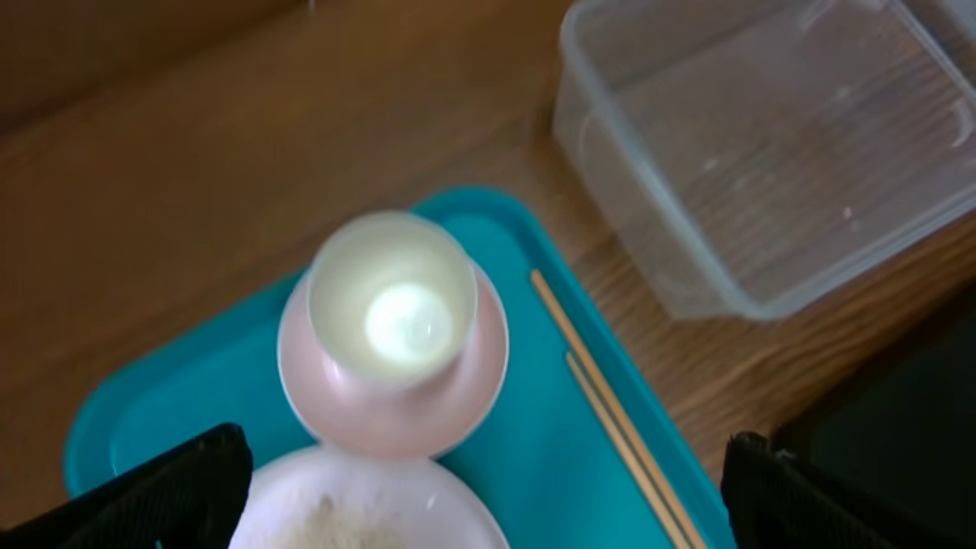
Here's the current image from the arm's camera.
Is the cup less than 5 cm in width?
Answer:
nope
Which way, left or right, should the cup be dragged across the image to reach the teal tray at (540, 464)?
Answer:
right
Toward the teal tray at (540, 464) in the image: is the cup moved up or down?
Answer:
down
